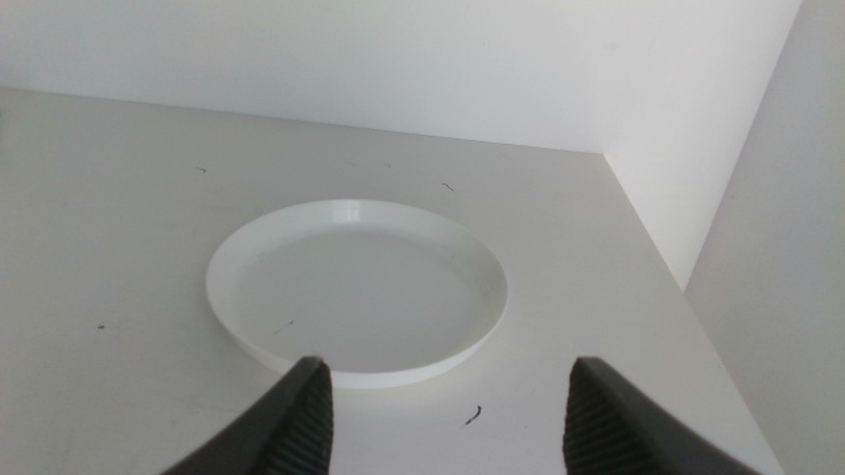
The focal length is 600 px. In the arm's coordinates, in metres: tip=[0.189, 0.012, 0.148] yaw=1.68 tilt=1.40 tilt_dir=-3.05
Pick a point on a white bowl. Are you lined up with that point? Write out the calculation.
White bowl: at (357, 288)
Going straight down, the gripper lands: below the image
Offset right in the image ≈ -0.036 m
Offset up in the image ≈ 0.233 m
Image right, in the arm's axes = (cos(yaw), sin(yaw)) = (cos(1.68), sin(1.68)) = (-0.109, 0.994)
Image up, in the arm's axes = (-sin(yaw), cos(yaw)) = (-0.994, -0.109)
Move = offset right × image right + offset up × image up = -0.036 × (-0.109, 0.994) + 0.233 × (-0.994, -0.109) = (-0.228, -0.061) m
New position = tip + move = (0.189, 0.012) + (-0.228, -0.061) = (-0.039, -0.049) m
Length of the move = √((-0.228)² + (-0.061)²) = 0.236 m
Lined up (within 0.02 m)? 0.236 ≥ 0.02, so no
